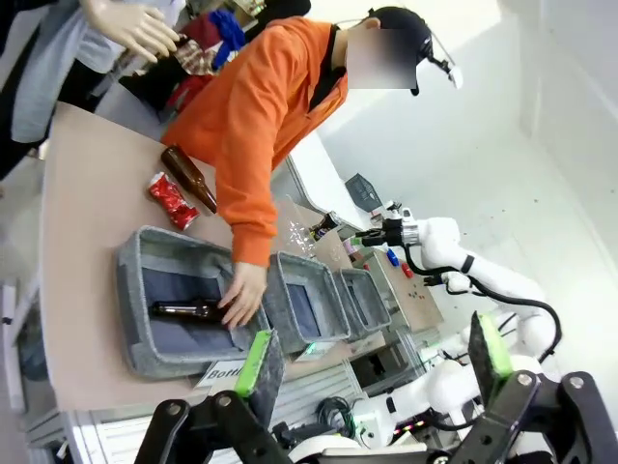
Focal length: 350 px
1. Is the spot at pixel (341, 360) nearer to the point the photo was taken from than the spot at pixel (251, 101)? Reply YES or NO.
NO
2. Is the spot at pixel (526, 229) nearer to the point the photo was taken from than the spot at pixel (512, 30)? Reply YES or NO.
NO
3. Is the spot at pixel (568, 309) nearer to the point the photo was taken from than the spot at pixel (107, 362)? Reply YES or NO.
NO
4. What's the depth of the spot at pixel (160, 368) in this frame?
Approximately 42.4 cm.
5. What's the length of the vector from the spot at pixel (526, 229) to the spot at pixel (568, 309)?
About 90.6 cm, straight-line.
